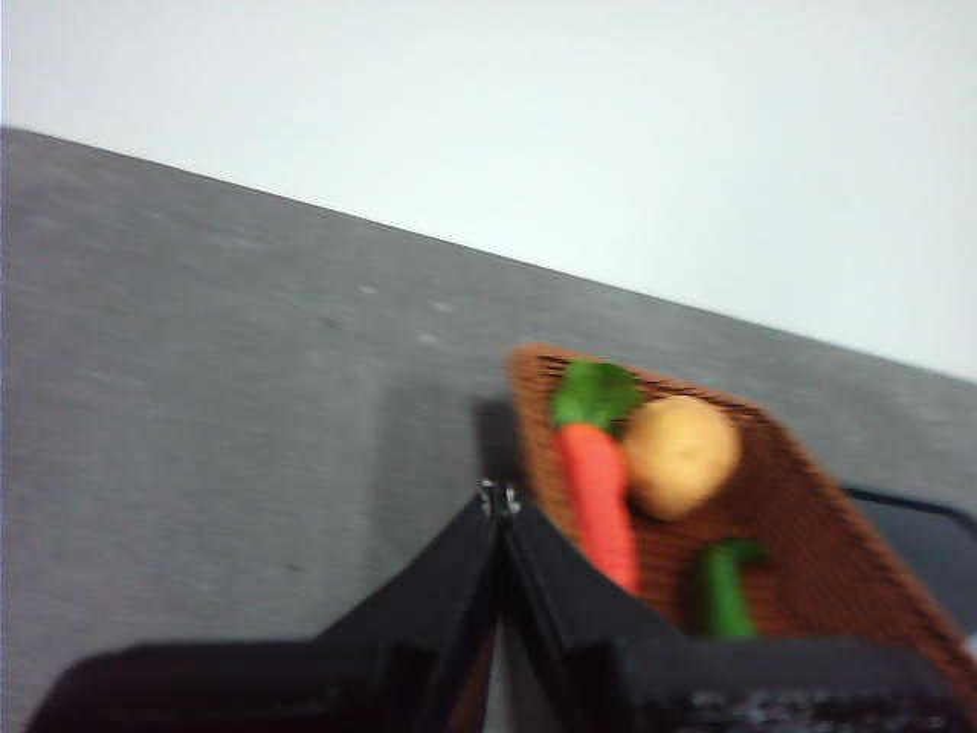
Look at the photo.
Between the tan potato at <680, 442> and the pepper at <724, 611>, the one closer to the gripper's fingertips is the pepper.
The pepper at <724, 611> is the target; the vertical direction the red carrot-like vegetable at <599, 393> needs to travel in the image is down.
With the tan potato at <680, 442> as the reference, the brown wicker basket at <832, 579> lies to the right in the picture.
Looking at the image, the tan potato at <680, 442> is positioned relative to the brown wicker basket at <832, 579> in this vertical direction: up.
Side of the gripper the red carrot-like vegetable at <599, 393> is on (as seen in the image): right
